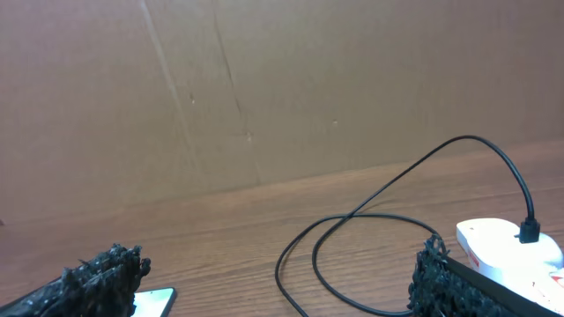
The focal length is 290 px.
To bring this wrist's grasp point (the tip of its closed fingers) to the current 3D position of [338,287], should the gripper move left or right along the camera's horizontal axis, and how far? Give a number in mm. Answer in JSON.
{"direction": "right", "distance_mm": 73}

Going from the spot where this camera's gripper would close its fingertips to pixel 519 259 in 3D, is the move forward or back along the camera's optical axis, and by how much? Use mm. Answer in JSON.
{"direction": "forward", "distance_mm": 163}

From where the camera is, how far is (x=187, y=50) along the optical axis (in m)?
0.590

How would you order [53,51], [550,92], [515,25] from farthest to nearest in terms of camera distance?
[53,51]
[550,92]
[515,25]

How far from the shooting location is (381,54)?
0.535 m

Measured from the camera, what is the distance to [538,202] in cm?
39.3

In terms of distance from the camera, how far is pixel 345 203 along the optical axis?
51.2 cm

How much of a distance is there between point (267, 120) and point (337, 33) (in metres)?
0.220

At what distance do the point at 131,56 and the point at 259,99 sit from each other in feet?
0.958

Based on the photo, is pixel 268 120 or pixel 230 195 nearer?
pixel 268 120

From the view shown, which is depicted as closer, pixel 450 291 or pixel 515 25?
pixel 450 291

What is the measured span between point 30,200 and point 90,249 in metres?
0.399

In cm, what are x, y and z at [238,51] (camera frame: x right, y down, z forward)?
(-8.2, -21.3, 57.5)

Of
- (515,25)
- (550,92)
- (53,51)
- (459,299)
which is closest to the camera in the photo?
(459,299)

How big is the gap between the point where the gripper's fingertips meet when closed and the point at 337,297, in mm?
281

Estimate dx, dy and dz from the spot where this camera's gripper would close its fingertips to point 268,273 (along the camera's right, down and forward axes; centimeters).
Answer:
(-1.5, 12.8, 30.5)

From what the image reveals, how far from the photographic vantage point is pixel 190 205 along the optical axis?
0.664m

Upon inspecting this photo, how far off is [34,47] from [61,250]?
45.6 cm

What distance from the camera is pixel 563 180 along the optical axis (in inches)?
16.67

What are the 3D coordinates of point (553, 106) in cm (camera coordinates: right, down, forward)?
(50.8, -9.3, 52.5)

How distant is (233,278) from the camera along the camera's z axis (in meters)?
0.406

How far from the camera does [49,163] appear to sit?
75.2cm

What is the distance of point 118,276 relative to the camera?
8.2 centimetres

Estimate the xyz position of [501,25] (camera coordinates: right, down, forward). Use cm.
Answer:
(38.4, -22.6, 48.8)

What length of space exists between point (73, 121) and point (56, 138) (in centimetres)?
7.9

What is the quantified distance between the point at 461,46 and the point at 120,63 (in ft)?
2.247
